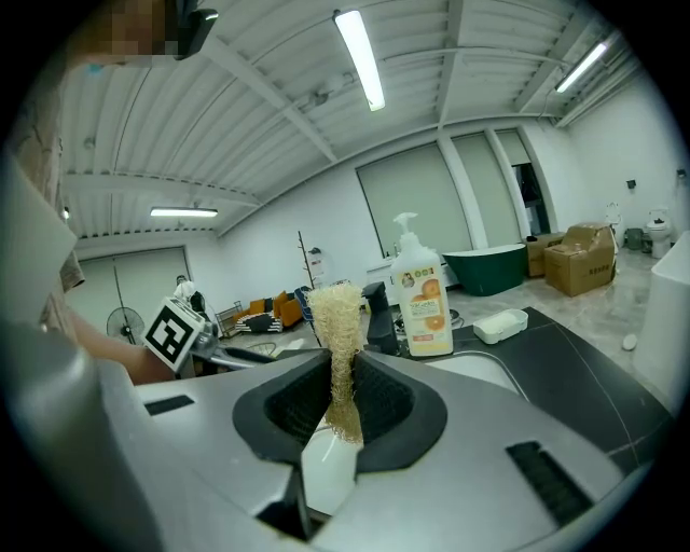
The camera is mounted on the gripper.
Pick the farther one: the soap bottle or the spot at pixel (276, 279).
the spot at pixel (276, 279)
